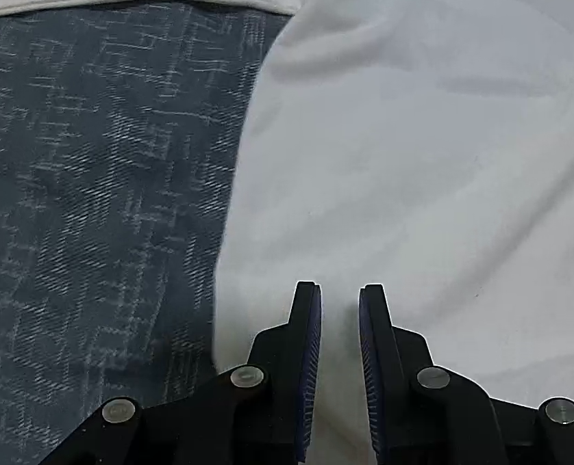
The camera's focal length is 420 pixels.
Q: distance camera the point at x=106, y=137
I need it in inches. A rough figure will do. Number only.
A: 6
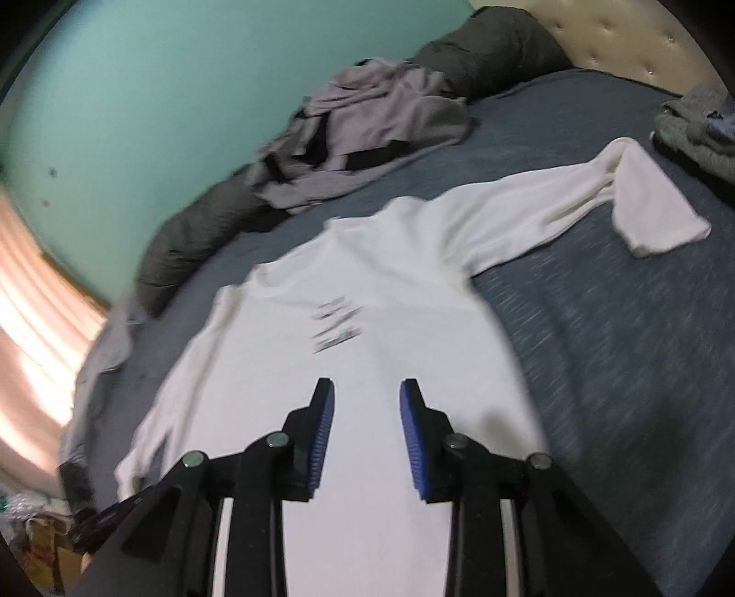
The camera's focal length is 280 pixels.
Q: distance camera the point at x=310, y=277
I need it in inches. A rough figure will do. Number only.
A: 15
